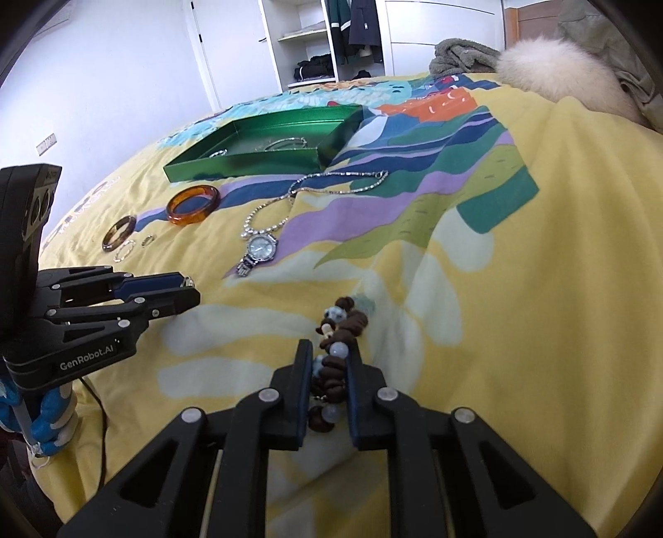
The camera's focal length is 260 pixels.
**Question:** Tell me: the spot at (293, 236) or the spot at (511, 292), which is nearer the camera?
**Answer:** the spot at (511, 292)

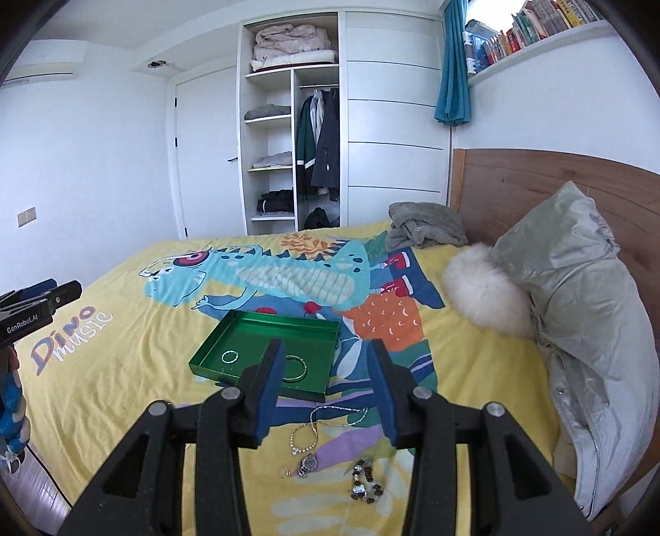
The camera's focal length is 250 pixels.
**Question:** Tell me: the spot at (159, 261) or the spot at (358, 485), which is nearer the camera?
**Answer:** the spot at (358, 485)

